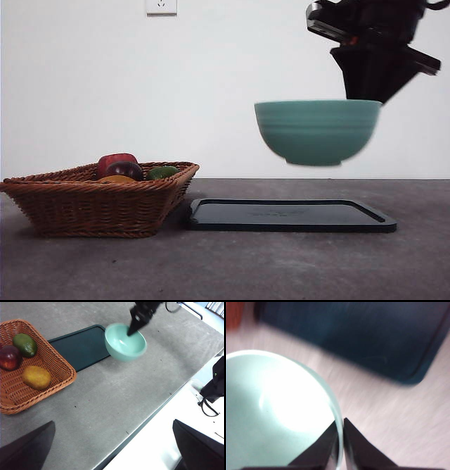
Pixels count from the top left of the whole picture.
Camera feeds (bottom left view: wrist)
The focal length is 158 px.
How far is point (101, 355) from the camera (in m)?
0.574
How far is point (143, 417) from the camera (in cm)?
46.8
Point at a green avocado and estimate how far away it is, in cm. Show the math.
Location: (25, 345)
Opposite edges: (17, 334), (34, 354)
Size in pixels = √((34 − 17)² + (354 − 334)²) = 26 px
Real size ≈ 7.3 cm
Depth = focal length × real size ÷ size in pixels = 158 × 7.3 ÷ 26 = 44.4 cm
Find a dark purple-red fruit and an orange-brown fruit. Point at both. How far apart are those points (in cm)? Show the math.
Dark purple-red fruit: at (8, 357), depth ≈ 41.0 cm
Orange-brown fruit: at (35, 377), depth ≈ 40.1 cm
Gap across the image ≈ 9.0 cm
Depth gap = 41.0 − 40.1 = 0.9 cm
Straight-line distance = √(gap across the image² + depth gap²) = √(9.0² + 0.9²) = 9.0 cm
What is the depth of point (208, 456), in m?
0.082
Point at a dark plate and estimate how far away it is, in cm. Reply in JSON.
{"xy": [78, 348], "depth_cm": 56.8}
